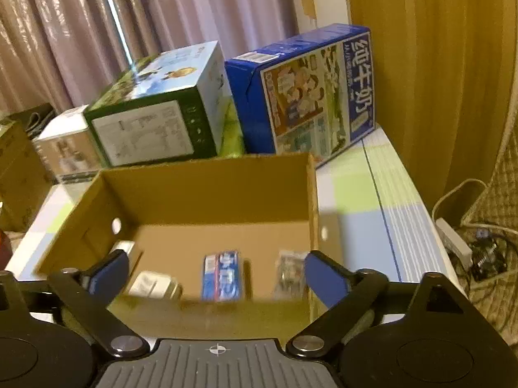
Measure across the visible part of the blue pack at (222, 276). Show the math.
Actual size ≈ 5.3 cm
Opposite edges: (202, 276), (242, 276)
Size in pixels = 242 - 202 = 40 px
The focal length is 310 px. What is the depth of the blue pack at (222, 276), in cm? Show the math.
Distance = focal length × actual size / size in pixels = 310 × 5.3 / 40 = 41.1 cm
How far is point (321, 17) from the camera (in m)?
0.763
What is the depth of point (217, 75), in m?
0.545
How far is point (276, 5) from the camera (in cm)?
121.6
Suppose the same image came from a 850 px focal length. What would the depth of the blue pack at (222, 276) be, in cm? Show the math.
Distance = focal length × actual size / size in pixels = 850 × 5.3 / 40 = 112.6 cm
